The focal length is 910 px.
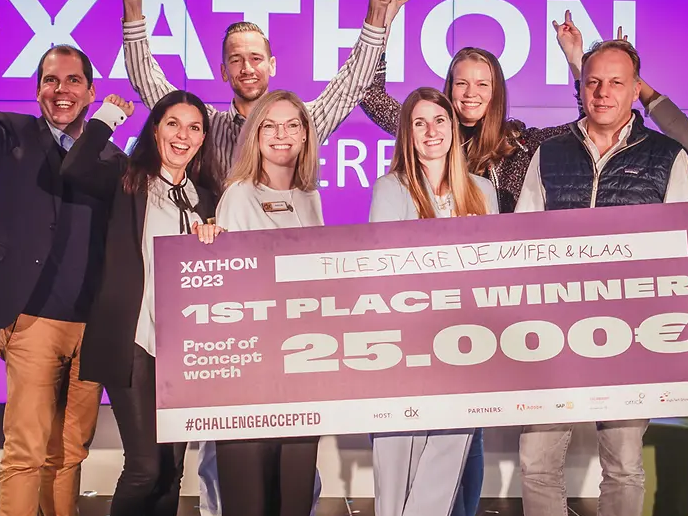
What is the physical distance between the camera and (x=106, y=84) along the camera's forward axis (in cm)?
444

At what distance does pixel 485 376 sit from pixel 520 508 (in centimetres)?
194

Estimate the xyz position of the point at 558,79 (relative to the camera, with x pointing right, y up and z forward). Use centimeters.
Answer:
(106, 88, 445)

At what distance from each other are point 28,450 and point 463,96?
1.85m

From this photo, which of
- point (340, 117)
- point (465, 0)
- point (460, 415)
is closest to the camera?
point (460, 415)

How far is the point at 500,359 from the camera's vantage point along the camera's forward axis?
8.80 feet

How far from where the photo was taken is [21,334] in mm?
3048

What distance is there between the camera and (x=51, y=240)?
3.09 m

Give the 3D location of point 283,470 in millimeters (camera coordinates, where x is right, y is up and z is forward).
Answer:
(-175, -617, 2642)

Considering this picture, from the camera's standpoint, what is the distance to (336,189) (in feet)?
14.6

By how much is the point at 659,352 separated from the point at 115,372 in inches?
64.1

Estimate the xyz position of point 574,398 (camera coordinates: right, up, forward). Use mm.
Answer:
(683, -417, 2661)

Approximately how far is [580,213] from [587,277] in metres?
0.19

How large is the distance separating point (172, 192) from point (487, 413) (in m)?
1.17

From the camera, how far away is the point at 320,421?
2659 millimetres

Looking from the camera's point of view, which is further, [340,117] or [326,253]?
[340,117]

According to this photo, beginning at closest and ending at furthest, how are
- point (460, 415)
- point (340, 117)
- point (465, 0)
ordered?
1. point (460, 415)
2. point (340, 117)
3. point (465, 0)

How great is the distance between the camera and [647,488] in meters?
3.83

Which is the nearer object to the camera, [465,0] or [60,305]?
[60,305]

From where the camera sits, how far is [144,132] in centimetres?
285

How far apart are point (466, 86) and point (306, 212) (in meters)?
0.72

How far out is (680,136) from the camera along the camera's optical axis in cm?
310

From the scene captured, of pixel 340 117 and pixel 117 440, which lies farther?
pixel 117 440
